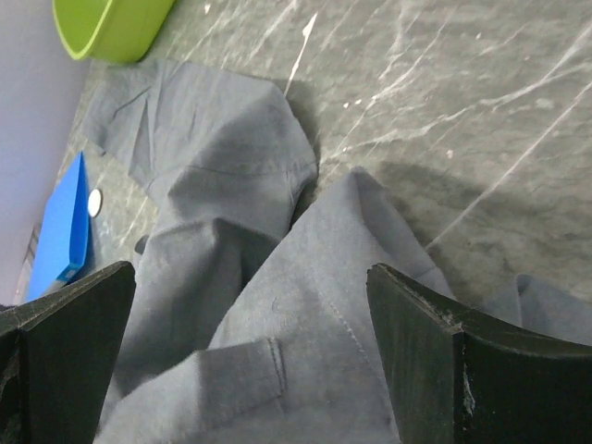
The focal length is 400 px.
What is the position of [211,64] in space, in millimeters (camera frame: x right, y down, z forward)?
(-95, -176, 439)

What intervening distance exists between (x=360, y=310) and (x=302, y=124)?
0.209 meters

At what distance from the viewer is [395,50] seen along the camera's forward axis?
0.293 metres

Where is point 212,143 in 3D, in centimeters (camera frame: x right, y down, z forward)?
(-6.6, -6.1, 31.1)

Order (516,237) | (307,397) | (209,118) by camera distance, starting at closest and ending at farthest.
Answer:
(307,397)
(516,237)
(209,118)

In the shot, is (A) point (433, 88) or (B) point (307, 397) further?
(A) point (433, 88)

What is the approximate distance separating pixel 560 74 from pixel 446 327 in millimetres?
205

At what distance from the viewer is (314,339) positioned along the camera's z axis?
6.60 inches

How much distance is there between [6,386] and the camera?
0.238 feet

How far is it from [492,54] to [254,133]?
17.0 centimetres

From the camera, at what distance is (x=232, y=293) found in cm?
28.8

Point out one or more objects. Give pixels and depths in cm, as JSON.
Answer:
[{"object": "small white disc", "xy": [95, 203], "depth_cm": 58.1}]

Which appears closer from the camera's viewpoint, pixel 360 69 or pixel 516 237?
pixel 516 237

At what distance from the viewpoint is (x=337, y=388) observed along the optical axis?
163 millimetres

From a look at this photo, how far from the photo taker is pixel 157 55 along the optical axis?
1.708 ft

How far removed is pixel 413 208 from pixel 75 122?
0.661 meters

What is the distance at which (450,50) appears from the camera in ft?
0.875

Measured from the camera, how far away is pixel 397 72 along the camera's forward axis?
0.290 meters
